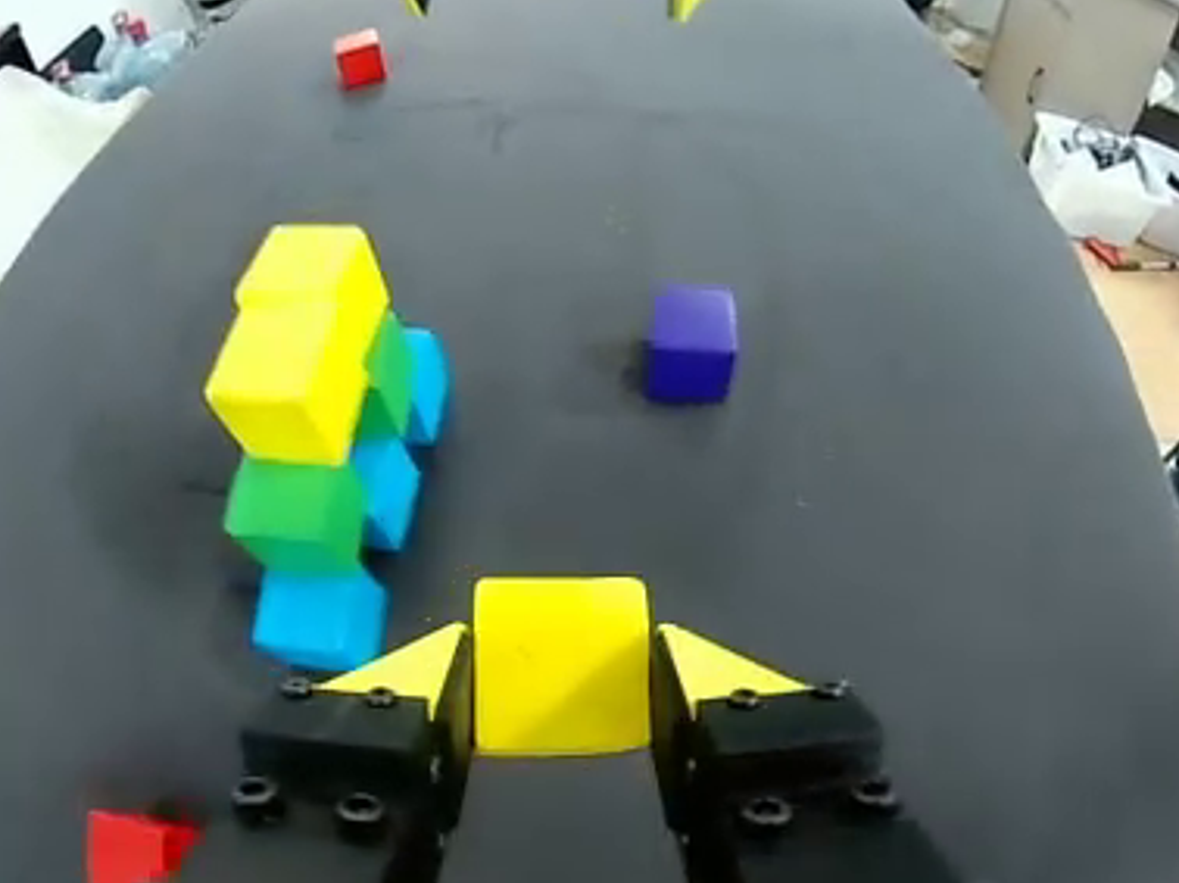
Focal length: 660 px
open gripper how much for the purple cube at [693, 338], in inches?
~1.2 in
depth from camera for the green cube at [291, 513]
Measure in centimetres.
~16.2 cm
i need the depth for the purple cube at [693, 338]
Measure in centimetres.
~22.8 cm
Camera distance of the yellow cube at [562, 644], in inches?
~4.2 in
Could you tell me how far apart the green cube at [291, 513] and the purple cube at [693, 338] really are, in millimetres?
~145 mm
